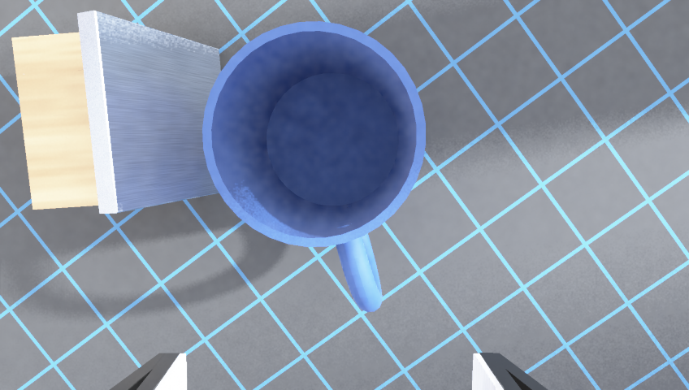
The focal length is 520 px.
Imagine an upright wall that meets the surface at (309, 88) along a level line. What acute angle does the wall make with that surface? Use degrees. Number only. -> 90
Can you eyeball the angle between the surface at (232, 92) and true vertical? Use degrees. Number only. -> 0
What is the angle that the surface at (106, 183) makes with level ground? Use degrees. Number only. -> 14
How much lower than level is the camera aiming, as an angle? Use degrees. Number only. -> 84
